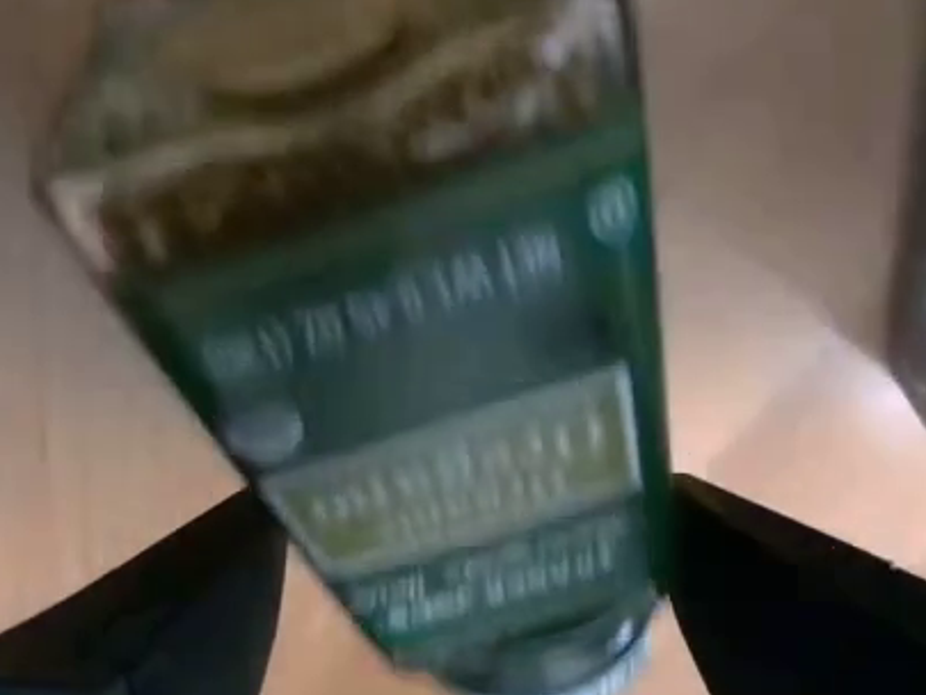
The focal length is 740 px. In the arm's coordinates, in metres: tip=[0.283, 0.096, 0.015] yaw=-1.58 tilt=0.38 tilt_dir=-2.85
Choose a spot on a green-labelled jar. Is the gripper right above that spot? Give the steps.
Green-labelled jar: at (419, 371)
Where the gripper would land: (461, 517)
Error right in the picture ≈ -0.010 m
Error up in the picture ≈ 0.046 m
Picture right, in the arm's axes = (cos(yaw), sin(yaw)) = (cos(-1.58), sin(-1.58)) = (-0.009, -1.000)
Picture up, in the arm's axes = (-sin(yaw), cos(yaw)) = (1.000, -0.009)
Move = error right × picture right + error up × picture up = -0.010 × (-0.009, -1.000) + 0.046 × (1.000, -0.009) = (0.046, 0.010) m
Goal = tip + move = (0.283, 0.096) + (0.046, 0.010) = (0.329, 0.106) m
Distance to move = √(0.046² + 0.010²) = 0.047 m
Lined up (within 0.02 m)? 0.047 ≥ 0.02, so no
